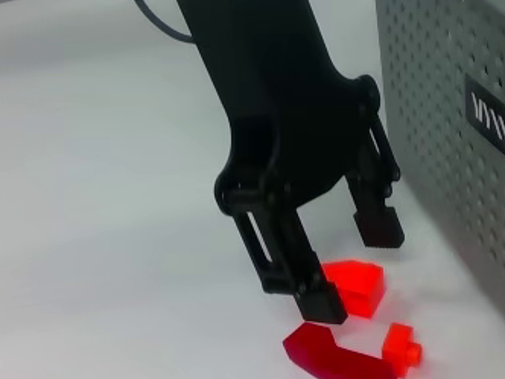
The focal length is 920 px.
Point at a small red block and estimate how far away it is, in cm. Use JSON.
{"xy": [358, 279], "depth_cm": 40.7}
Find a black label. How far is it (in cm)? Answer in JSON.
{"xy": [496, 122], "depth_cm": 33.4}
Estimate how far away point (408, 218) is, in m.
0.464
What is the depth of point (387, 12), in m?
0.422
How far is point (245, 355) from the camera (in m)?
0.403
